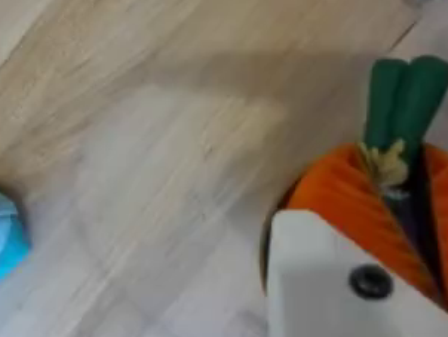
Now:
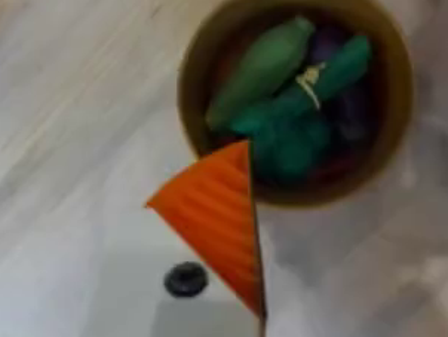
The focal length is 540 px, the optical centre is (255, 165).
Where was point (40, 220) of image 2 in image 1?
out of view
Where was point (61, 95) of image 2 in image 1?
[124, 243]
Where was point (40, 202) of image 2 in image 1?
out of view
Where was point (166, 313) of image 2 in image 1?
on the gripper
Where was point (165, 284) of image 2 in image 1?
on the gripper
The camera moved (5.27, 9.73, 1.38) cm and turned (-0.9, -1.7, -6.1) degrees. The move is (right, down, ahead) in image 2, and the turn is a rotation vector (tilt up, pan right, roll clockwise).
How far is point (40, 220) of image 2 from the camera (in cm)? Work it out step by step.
In image 1: out of view, so can't triangulate
Estimated depth ~ 41.9 cm
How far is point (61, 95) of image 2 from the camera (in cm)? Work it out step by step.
In image 1: (124, 243)
Lens distortion: small
With the camera's turn undone = (124, 243) rotated by (0.9, 1.7, 6.1) degrees = (134, 220)
Disparity in y = 220 - 95 = 125 px
Pixels from centre = 220 - 165 = 55 px
Depth = (focal length * move down - pixels from centre * move ahead) / disparity = (540 * 9.73 - 55 * 1.38) / 125 = (5254.2 - 75.9) / 125 = 5178.3 / 125 = 41.4 cm
